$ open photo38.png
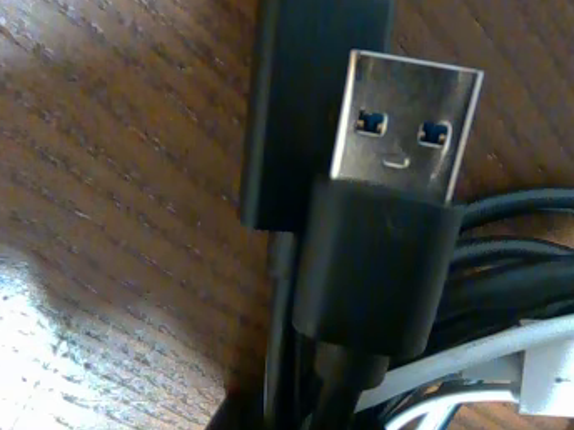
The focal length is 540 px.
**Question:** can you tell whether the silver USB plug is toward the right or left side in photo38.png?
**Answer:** right

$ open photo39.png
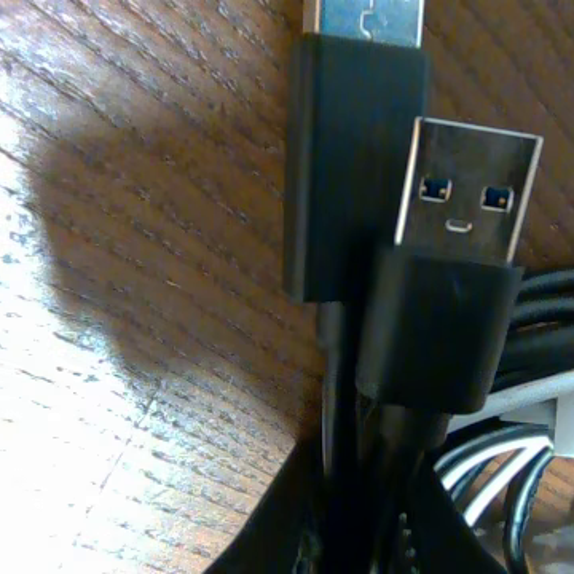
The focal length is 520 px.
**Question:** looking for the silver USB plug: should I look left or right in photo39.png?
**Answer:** right

